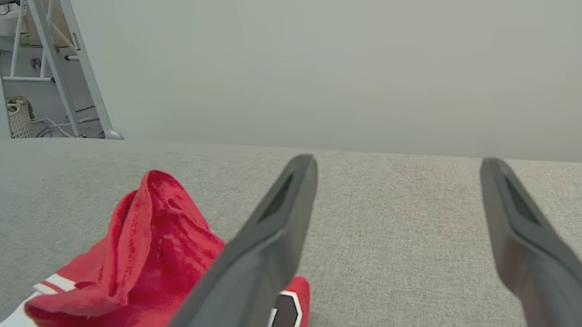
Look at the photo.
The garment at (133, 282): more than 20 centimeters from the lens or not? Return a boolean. true
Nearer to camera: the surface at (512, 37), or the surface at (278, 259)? the surface at (278, 259)
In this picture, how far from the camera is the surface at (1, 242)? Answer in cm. around 42.7 centimeters
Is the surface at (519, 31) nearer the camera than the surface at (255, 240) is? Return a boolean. false
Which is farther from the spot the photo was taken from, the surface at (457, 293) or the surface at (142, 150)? the surface at (142, 150)
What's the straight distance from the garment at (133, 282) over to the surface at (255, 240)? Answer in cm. around 18.0 centimeters
